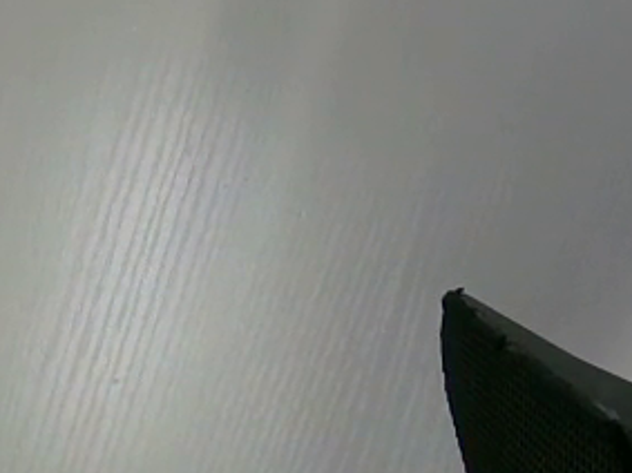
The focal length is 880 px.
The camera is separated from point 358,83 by 27 centimetres.
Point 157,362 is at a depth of 29 centimetres.
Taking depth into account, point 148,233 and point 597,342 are 14 centimetres apart.
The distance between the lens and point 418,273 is 27 centimetres.
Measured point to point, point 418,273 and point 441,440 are 5 centimetres apart.
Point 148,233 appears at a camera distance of 29 centimetres.
